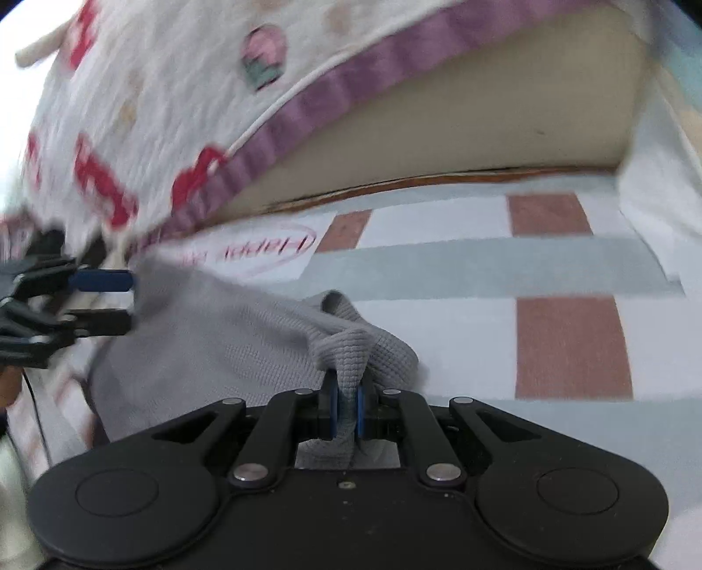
**I'd like to know which is nearer the camera: the point at (401,111) or the point at (405,398).**
The point at (405,398).

**How much distance separates the camera from the point at (101,242)? [m]**
0.552 metres.

**Please tell me the depth of the point at (401,177) as seen from the camera. [m]**
0.348 metres.

**How far from the camera would you say the point at (516,387) is? [m]**
0.150 metres.

**camera to the point at (539,341) distance pls
[m]**
0.161 metres.

**Is the point at (591,130) more distant from the camera than 0.4 metres?**
No.

**Length of the straight line joining the point at (101,242) and the point at (539,341)? [m]**
0.765 metres.

